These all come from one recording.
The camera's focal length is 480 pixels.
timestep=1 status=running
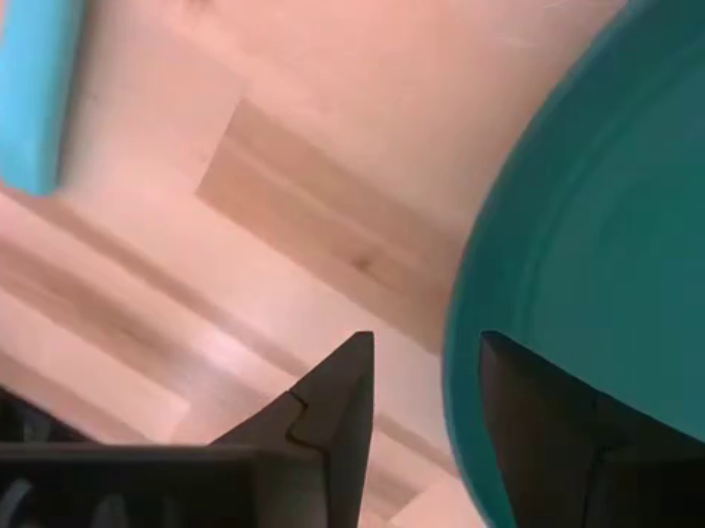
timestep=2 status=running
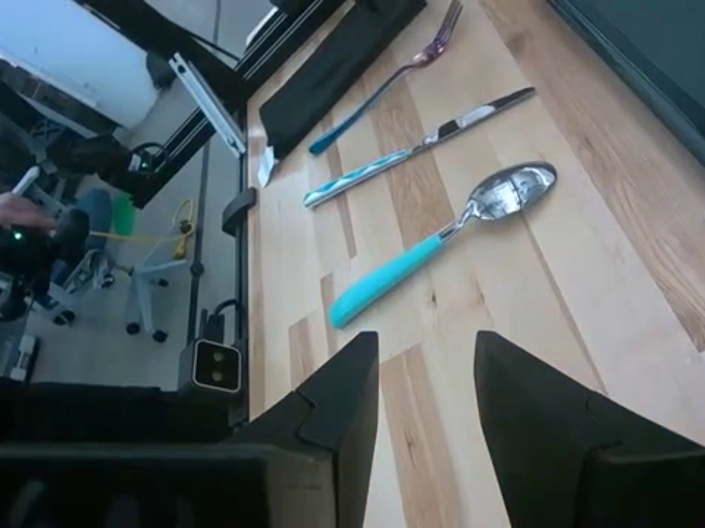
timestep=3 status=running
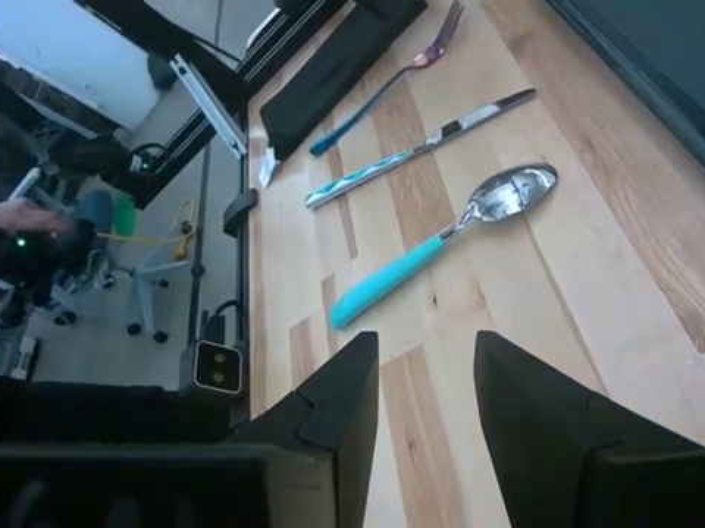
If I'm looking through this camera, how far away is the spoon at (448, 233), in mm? about 321mm
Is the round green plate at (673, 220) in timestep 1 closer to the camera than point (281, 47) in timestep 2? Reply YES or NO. YES
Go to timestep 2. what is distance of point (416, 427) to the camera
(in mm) about 286mm
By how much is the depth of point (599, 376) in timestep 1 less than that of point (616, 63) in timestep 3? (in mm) 121mm
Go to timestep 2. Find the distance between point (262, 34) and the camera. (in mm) about 678mm
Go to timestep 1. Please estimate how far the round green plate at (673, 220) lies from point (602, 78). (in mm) about 43mm
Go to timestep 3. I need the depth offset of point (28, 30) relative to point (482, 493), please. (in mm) about 3201mm
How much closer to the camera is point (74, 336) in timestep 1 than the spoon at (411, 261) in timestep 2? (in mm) 132mm
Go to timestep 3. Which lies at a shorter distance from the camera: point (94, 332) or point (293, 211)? point (293, 211)
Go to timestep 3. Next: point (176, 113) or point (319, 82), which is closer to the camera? point (319, 82)
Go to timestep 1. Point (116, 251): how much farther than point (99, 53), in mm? about 29mm
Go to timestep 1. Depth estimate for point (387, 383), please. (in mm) about 174mm
